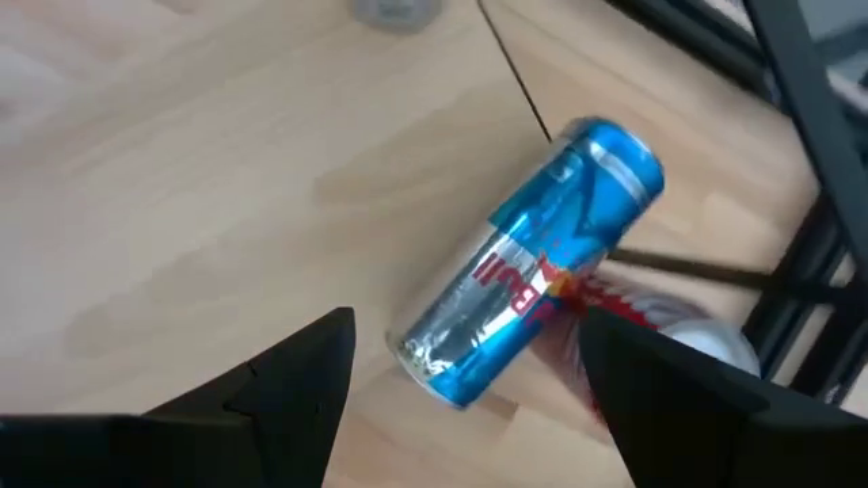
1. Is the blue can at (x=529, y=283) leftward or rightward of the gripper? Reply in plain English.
The side of the gripper that the blue can at (x=529, y=283) is on is the right.
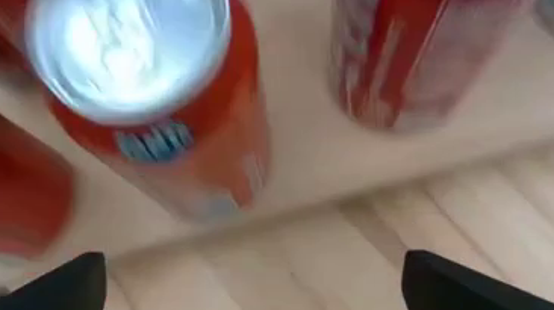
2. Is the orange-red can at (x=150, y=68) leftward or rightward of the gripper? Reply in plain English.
The side of the gripper that the orange-red can at (x=150, y=68) is on is the left.
